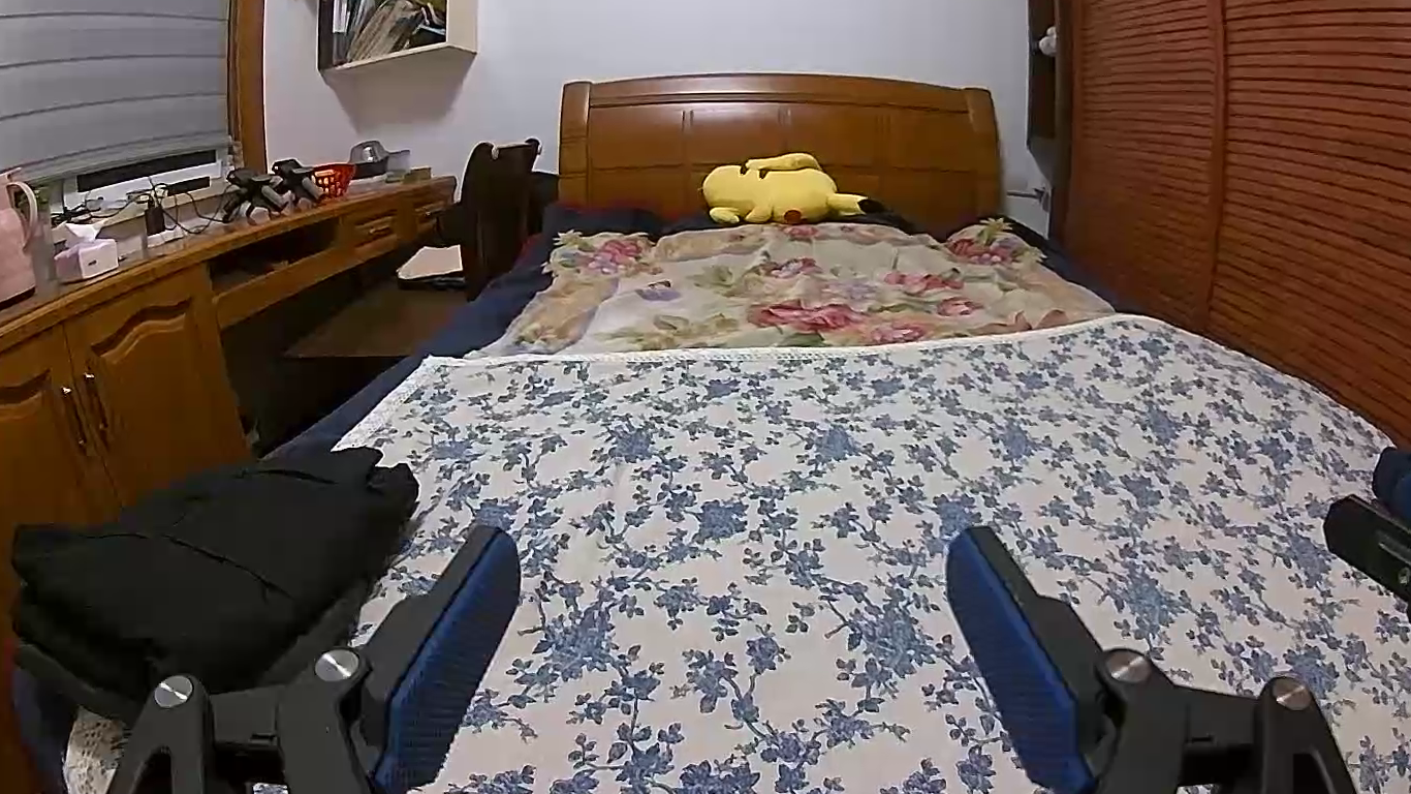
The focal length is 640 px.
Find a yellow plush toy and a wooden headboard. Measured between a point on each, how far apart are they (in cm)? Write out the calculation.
Yellow plush toy: at (785, 189), depth ≈ 174.0 cm
Wooden headboard: at (635, 143), depth ≈ 186.5 cm
Gap across the image ≈ 48.7 cm
Depth gap = 186.5 − 174.0 = 12.5 cm
Distance = √(gap across the image² + depth gap²) = √(48.7² + 12.5²) = 50.3 cm
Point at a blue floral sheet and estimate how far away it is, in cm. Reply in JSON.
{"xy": [733, 782], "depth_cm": 29.5}
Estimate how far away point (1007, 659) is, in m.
0.088
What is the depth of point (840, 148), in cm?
186.6
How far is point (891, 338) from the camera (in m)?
1.046
